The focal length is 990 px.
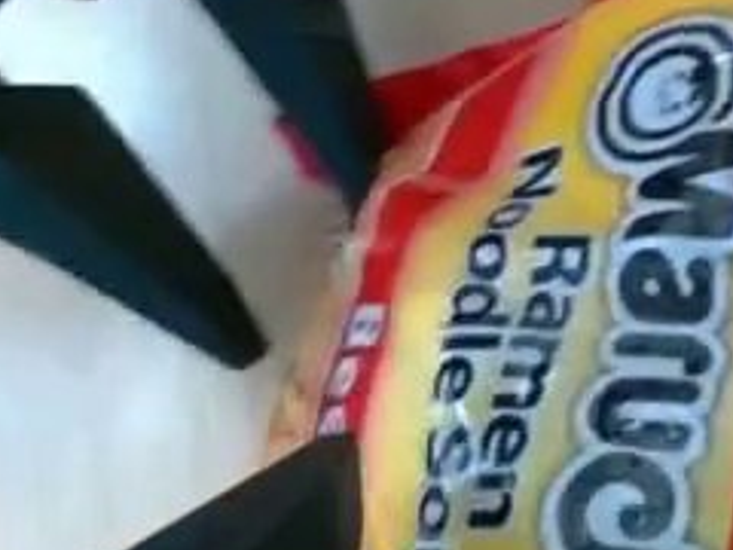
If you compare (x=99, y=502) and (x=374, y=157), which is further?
(x=99, y=502)

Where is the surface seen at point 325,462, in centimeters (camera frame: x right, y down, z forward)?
(-0.4, 1.8, 9.7)

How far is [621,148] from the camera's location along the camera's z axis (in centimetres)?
11.1

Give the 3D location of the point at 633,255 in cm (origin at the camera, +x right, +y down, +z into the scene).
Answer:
(2.8, -0.2, 10.3)

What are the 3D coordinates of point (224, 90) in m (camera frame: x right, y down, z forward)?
(-0.030, -0.041, 0.232)

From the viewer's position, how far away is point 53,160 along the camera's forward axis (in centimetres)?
18.0

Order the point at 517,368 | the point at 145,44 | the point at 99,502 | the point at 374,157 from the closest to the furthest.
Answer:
the point at 517,368 → the point at 374,157 → the point at 99,502 → the point at 145,44

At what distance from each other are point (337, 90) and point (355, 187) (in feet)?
0.05

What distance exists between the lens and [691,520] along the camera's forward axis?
89 millimetres

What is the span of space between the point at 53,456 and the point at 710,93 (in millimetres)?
184

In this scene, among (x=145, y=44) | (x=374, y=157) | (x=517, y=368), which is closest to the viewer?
(x=517, y=368)

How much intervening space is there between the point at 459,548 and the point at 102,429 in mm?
147

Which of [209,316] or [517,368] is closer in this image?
[517,368]

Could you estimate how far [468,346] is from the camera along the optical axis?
11.1 centimetres

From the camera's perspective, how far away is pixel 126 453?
0.738ft

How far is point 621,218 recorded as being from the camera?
0.11 meters

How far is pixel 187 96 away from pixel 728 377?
17.4cm

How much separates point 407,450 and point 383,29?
0.12 metres

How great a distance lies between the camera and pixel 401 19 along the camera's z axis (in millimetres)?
201

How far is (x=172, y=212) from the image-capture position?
18.9 centimetres

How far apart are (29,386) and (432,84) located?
5.44 inches

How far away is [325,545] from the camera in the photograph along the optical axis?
9.0 cm
